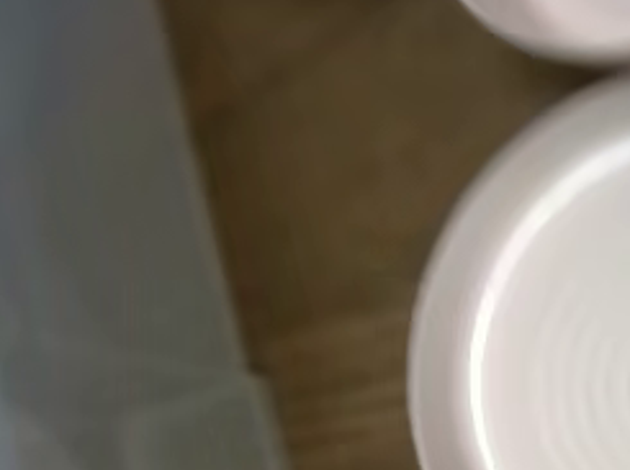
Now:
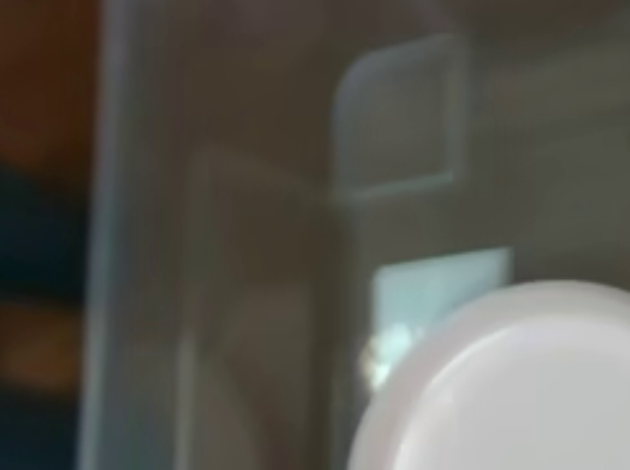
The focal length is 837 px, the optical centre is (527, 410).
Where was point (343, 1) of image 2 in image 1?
out of view
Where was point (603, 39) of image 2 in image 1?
out of view
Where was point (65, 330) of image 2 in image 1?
out of view
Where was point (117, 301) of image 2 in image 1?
out of view
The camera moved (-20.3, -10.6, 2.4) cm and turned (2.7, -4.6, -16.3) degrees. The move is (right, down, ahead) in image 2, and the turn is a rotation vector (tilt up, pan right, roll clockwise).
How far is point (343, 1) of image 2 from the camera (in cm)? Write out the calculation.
Same point in image 1: out of view, so can't triangulate
Estimated depth: about 43.4 cm
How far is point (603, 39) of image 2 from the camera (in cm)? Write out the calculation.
Same point in image 1: out of view, so can't triangulate
Estimated depth: about 38.9 cm
